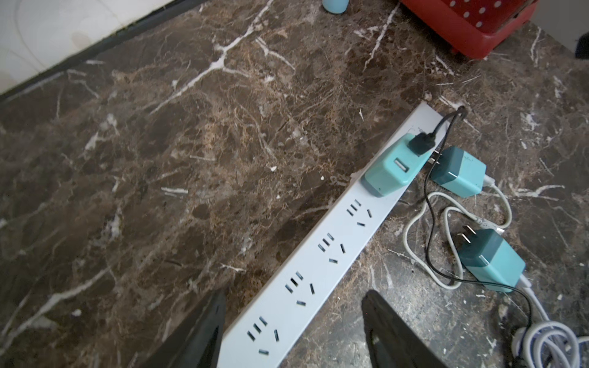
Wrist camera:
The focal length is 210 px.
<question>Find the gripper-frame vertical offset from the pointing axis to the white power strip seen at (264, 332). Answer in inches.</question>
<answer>3.1 inches down</answer>
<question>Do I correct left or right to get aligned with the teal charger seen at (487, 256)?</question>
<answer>right</answer>
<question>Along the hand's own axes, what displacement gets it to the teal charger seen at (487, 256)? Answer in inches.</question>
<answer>7.7 inches right / 2.6 inches down / 3.5 inches forward</answer>
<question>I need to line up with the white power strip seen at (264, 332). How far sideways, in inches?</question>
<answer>0.8 inches left</answer>
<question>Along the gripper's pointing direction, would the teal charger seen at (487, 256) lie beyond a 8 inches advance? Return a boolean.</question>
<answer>false</answer>
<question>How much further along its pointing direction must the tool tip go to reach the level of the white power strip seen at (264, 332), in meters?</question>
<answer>0.031 meters</answer>
